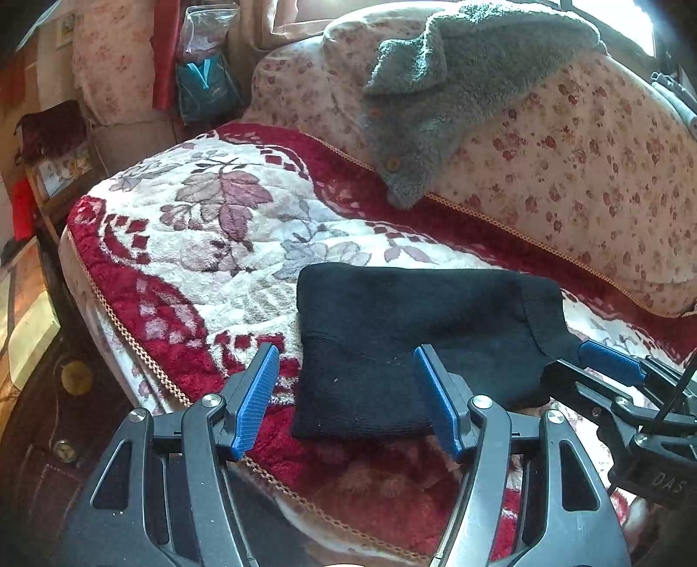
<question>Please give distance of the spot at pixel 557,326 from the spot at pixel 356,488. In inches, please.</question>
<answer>Somewhere around 8.6 in.</answer>
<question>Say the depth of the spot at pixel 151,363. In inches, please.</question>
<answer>It's 9.2 in away.</answer>
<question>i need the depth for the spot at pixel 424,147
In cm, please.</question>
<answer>Close to 41.3 cm.</answer>
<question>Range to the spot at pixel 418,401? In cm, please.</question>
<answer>15.0 cm.</answer>
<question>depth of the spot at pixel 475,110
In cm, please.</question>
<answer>Estimated at 36.7 cm.</answer>
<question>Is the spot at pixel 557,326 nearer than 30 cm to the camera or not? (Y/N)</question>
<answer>Y.</answer>
